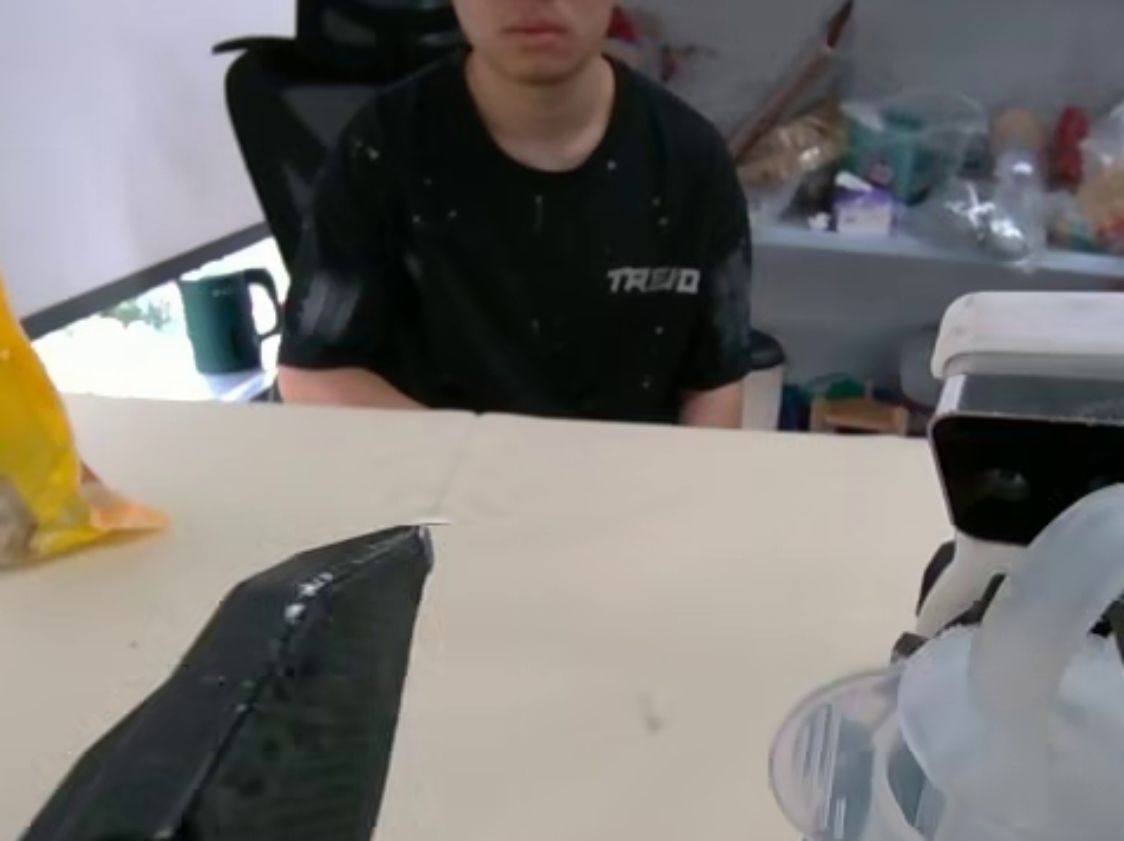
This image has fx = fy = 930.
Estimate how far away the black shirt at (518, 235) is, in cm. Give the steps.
Actual size ≈ 43.1 cm
Edge pixels: (308, 223), (747, 250)
Size in pixels = √((747 - 308)² + (250 - 223)²) = 440 px
Distance from the camera = focal length × actual size / size in pixels = 930 × 43.1 / 440 = 91.1 cm
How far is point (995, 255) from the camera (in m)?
1.459
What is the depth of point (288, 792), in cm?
6.6
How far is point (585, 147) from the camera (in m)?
0.875
